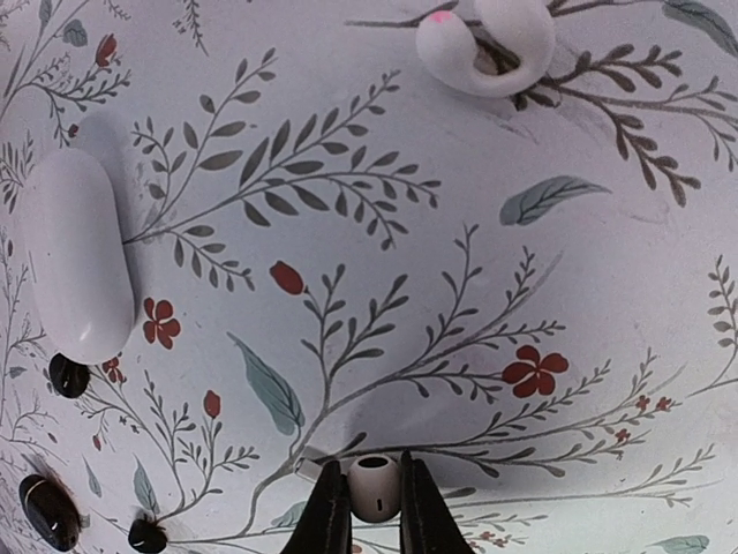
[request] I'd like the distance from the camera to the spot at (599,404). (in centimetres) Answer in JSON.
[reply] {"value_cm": 8.0}
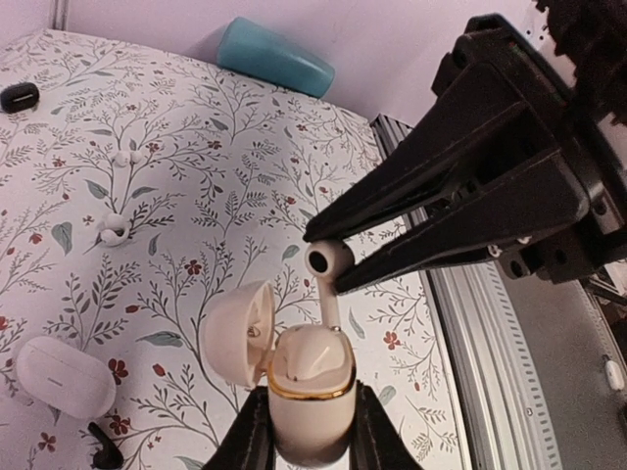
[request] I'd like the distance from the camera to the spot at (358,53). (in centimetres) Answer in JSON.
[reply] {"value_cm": 59.0}
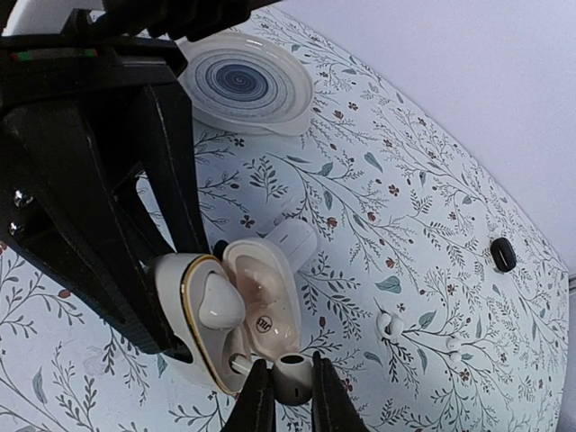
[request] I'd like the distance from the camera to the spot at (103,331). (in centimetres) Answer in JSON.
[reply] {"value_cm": 19.1}
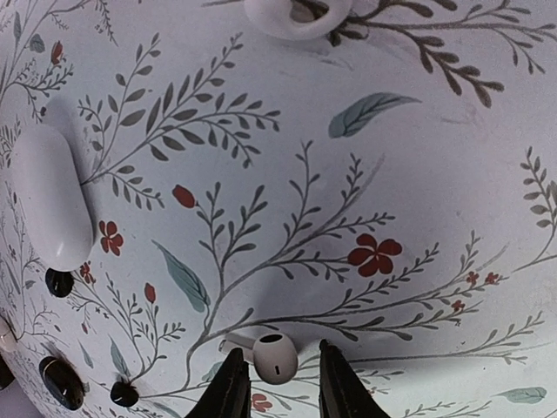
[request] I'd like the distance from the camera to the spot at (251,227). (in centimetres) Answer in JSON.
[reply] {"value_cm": 9.0}
